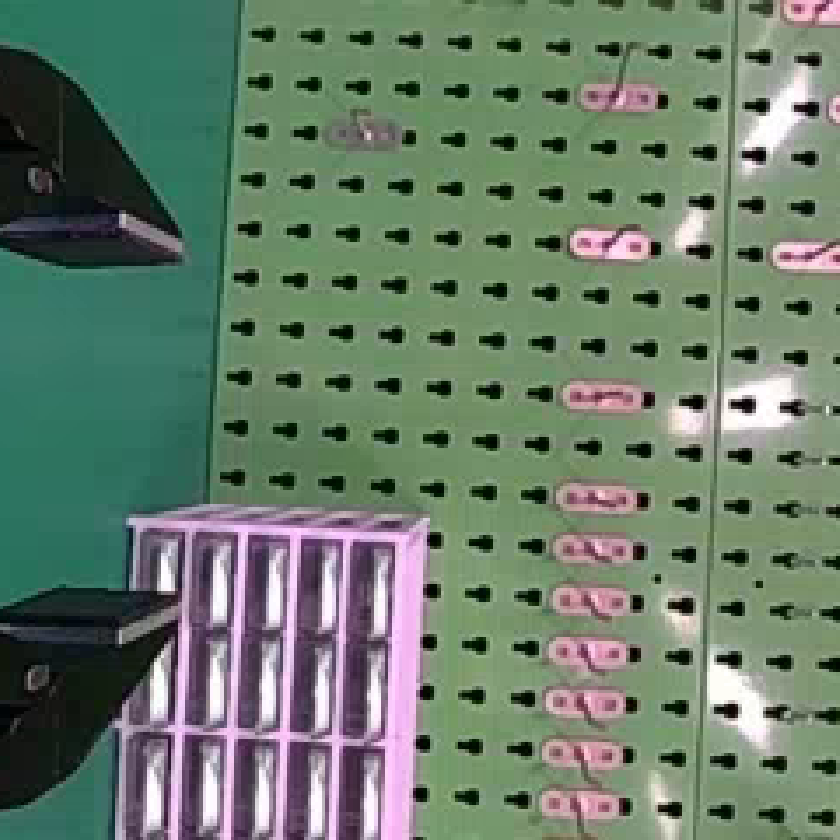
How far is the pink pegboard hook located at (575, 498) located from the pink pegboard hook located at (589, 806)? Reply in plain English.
Best guess: 30.0 cm.
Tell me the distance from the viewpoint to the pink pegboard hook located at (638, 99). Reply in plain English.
Looks like 74.5 cm.
